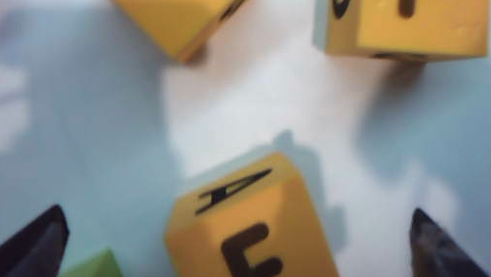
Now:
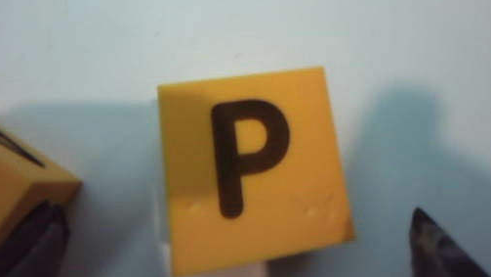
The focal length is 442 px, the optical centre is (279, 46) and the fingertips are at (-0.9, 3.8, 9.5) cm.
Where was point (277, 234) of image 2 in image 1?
[433, 38]
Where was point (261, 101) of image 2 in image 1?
out of view
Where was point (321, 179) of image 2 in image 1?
[473, 9]
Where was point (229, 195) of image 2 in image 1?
[406, 2]
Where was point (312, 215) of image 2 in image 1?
[460, 32]
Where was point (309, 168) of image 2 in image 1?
out of view
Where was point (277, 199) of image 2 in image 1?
[439, 14]
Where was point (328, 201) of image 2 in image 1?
[474, 25]
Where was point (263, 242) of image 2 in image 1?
[421, 40]
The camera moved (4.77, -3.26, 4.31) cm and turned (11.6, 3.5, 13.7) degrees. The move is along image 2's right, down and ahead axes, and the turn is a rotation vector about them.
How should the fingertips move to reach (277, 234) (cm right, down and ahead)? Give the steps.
Match in image 1: (433, 38)
Lens distortion: small
Without the rotation = (433, 38) rotated by (-11.6, -3.5, -13.7) degrees = (409, 94)
Disparity in y = 94 - 234 = -140 px
Pixels from centre = 94 - 46 = 48 px
Depth = (focal length * move down - pixels from centre * move ahead) / disparity = (442 * (-3.26) - 48 * 4.31) / (-140) = (-1440.92 - 206.88) / (-140) = -1647.8 / (-140) = 11.8 cm
Right of the camera = (x - centre x) * depth / focal length = (277 - 279) * 11.8 / 442 = -0.1 cm
Down from the camera = (y - centre y) * depth / focal length = (234 - 46) * 11.8 / 442 = 5.0 cm
From the fingertips = (right, down, depth) - fingertips = (-0.1, 5.0, 11.8) - (-0.9, 3.8, 9.5) = (0.8, 1.2, 2.3) cm
Between the fingers? no
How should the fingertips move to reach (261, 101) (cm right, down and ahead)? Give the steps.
Match in image 1: out of view, so can't triangulate
Estimated depth ~ 12.8 cm
Right of the camera = (x - centre x) * depth / focal length = (261 - 279) * 12.8 / 442 = -0.5 cm
Down from the camera = (y - centre y) * depth / focal length = (101 - 46) * 12.8 / 442 = 1.6 cm
From the fingertips = (right, down, depth) - fingertips = (-0.5, 1.6, 12.8) - (-0.9, 3.8, 9.5) = (0.4, -2.2, 3.3) cm
Between the fingers? no
